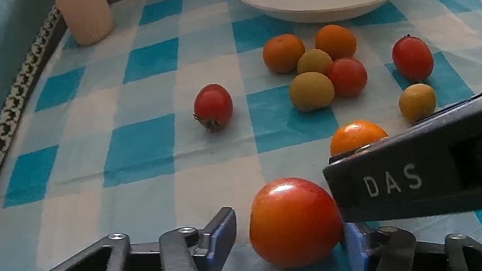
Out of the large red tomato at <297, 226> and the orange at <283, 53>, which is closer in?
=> Of the large red tomato at <297, 226> and the orange at <283, 53>, the shallower in depth is the large red tomato.
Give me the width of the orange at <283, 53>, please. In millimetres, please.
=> Edge to edge, the orange at <283, 53> spans 33 mm.
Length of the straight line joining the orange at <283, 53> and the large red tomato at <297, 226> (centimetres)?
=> Going straight from the orange at <283, 53> to the large red tomato at <297, 226> covers 14.8 cm.
